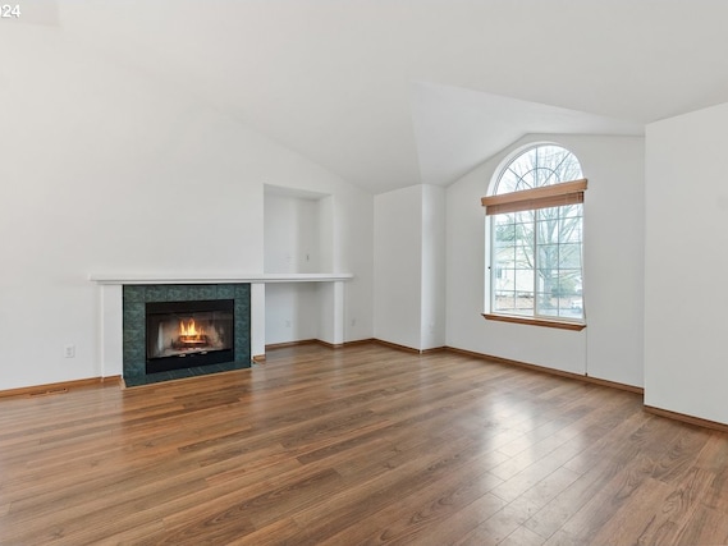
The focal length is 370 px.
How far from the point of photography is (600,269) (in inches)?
147

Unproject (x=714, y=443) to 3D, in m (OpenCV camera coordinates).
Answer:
(2.35, 1.14, 2.42)

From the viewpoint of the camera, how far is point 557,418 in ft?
9.34

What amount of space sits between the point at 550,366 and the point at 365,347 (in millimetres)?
2527

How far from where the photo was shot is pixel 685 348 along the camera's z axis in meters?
2.78

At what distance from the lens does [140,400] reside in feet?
10.7

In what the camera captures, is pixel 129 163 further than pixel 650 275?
Yes

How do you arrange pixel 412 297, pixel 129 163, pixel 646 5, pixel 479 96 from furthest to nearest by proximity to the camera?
1. pixel 412 297
2. pixel 129 163
3. pixel 479 96
4. pixel 646 5

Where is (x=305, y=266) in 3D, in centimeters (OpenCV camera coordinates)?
(-91, -10, 574)

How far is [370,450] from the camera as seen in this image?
2.34 meters

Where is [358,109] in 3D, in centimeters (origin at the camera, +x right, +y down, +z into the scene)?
(-5, -171, 386)

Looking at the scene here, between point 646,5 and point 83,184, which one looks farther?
point 83,184

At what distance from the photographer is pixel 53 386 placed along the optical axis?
140 inches

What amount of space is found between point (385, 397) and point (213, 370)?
207 cm

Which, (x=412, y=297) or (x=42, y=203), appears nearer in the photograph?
(x=42, y=203)

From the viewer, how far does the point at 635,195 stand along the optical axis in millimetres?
3467

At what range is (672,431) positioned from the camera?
2603mm

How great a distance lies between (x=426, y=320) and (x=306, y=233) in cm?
227

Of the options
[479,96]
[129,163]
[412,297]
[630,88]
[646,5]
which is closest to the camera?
[646,5]

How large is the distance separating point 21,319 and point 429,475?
3843 mm

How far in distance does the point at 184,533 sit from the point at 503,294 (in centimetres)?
414

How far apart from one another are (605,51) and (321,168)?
3620 mm

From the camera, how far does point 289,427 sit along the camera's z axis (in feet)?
8.83
